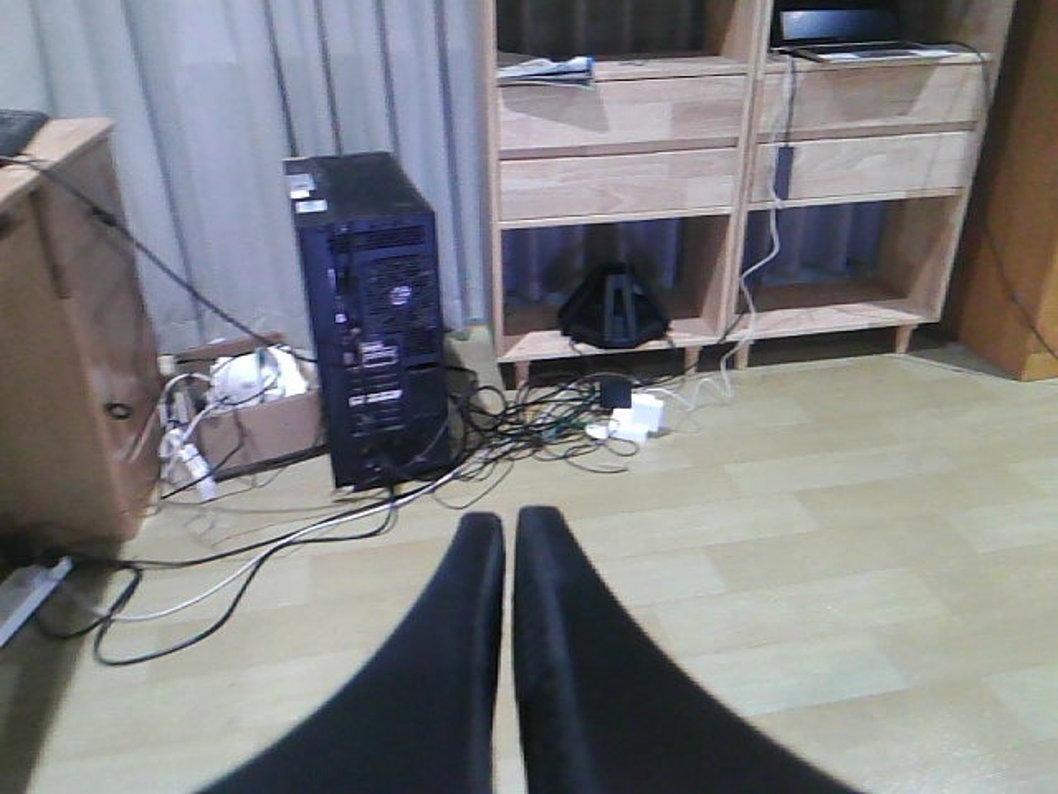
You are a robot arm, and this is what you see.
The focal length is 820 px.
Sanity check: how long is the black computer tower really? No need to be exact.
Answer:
0.7 m
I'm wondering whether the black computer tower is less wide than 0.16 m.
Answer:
no
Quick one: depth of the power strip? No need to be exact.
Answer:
1.4 m
